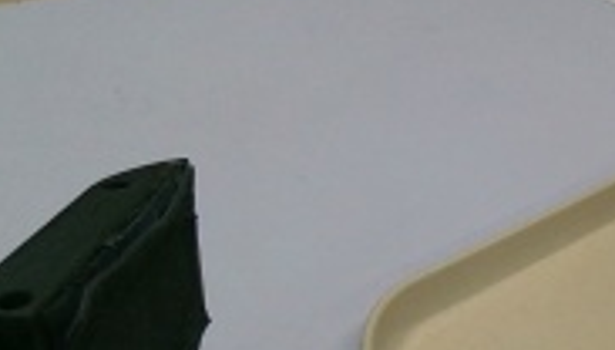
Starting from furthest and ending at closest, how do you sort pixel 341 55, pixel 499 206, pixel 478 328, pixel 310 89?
pixel 341 55 > pixel 310 89 > pixel 499 206 > pixel 478 328

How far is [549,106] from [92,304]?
0.952ft

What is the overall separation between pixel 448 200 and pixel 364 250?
0.04m

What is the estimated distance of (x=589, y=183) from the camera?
0.910ft

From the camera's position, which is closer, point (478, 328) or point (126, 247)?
point (126, 247)

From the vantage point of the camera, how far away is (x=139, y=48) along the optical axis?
1.279ft

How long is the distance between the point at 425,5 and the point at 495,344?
0.27 metres

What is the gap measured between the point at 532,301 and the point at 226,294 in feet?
0.32

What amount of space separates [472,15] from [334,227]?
0.676ft

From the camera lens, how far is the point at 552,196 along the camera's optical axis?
0.892 ft

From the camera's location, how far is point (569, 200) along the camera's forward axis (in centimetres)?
24.5

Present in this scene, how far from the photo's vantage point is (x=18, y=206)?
0.28 metres

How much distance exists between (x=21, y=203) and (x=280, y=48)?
15.4 cm

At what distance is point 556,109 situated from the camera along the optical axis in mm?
326

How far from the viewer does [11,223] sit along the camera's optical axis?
0.28 metres

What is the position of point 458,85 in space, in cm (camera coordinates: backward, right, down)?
(-34.6, 7.3, -4.3)

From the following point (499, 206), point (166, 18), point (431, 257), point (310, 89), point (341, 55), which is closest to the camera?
point (431, 257)

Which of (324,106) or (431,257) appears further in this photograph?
(324,106)

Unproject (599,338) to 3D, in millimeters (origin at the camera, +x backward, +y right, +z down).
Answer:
(-209, 88, 49)

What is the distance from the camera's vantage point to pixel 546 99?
0.33 meters

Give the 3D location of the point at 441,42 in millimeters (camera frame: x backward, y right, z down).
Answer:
(-386, 72, -71)

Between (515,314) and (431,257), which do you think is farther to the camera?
(431,257)

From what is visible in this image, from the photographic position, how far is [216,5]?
17.09 inches
